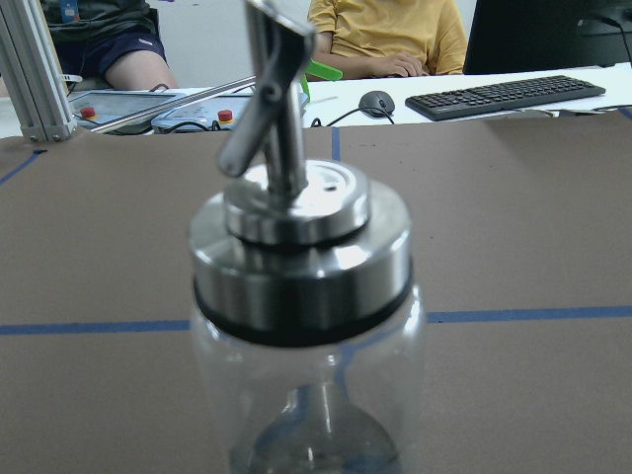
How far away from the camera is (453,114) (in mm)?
954

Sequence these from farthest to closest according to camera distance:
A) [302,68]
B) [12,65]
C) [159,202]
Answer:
[12,65] → [159,202] → [302,68]

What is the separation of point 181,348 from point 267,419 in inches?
7.49

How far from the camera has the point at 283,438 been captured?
0.427 ft

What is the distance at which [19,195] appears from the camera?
1.666 ft

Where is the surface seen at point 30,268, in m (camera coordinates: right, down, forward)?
(-0.243, 0.028, 0.386)

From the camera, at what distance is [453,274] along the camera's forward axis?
35.2 cm

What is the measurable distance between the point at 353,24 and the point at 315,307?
154.2cm

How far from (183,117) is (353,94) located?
0.43 meters

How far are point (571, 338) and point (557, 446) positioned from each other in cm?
8.5

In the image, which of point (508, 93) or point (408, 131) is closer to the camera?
point (408, 131)

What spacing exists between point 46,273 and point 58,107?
334 millimetres

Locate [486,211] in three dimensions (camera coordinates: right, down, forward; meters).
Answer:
(0.159, -0.022, 0.430)

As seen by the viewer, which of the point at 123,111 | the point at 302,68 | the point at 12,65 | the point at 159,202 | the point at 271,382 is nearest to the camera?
the point at 302,68

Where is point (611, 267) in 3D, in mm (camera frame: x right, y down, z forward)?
(227, 24, 351)

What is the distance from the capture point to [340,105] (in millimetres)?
1070

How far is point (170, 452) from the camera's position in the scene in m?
0.24

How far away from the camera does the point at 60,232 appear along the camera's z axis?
1.424 feet

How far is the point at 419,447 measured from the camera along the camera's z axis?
0.759 ft

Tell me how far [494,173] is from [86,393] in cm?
43.4

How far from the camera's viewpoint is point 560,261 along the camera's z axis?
360 mm

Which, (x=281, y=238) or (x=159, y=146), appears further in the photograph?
(x=159, y=146)

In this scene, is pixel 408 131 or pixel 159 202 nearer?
pixel 159 202
